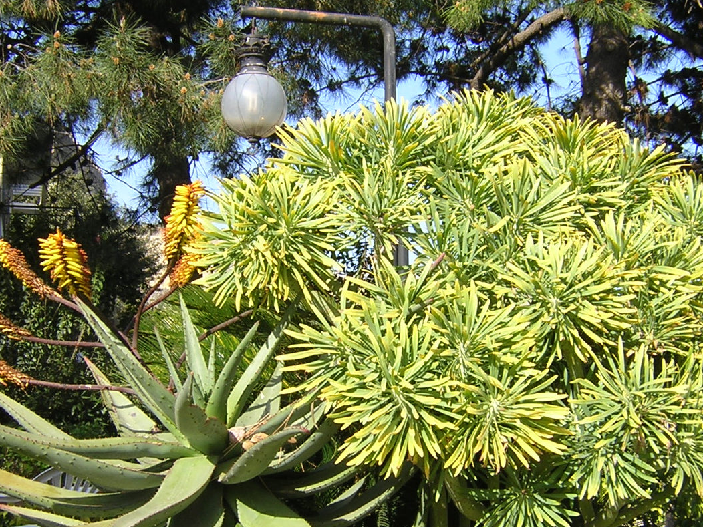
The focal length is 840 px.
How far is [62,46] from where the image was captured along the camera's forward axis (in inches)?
275

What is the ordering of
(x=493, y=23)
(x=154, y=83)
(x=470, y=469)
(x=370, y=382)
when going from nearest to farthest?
(x=370, y=382) → (x=470, y=469) → (x=154, y=83) → (x=493, y=23)

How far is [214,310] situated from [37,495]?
40.8 inches

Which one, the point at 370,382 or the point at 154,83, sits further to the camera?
the point at 154,83

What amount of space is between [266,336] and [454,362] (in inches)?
43.3

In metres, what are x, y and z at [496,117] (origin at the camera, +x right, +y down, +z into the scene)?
(0.59, -0.59, 3.43)

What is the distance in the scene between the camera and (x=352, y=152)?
10.4 ft

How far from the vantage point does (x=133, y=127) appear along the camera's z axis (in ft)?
23.2

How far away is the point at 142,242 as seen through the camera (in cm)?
1051

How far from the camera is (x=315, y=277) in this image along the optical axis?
2.81 m

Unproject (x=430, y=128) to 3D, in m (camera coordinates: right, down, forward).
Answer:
(0.30, -0.51, 3.19)

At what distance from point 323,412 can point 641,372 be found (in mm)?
1053

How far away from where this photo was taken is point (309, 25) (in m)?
7.66

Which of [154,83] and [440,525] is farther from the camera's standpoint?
[154,83]

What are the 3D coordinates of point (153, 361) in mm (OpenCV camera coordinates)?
(-858, 426, 3661)

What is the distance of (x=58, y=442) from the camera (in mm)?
2653

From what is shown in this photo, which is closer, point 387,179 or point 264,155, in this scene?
point 387,179

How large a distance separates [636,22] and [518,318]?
12.5ft

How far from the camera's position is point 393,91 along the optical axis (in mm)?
4497

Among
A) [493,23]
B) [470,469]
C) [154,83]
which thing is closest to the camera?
[470,469]

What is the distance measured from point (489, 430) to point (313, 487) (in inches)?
30.2

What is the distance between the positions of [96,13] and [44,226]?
2.54m

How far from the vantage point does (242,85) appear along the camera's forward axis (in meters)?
5.27
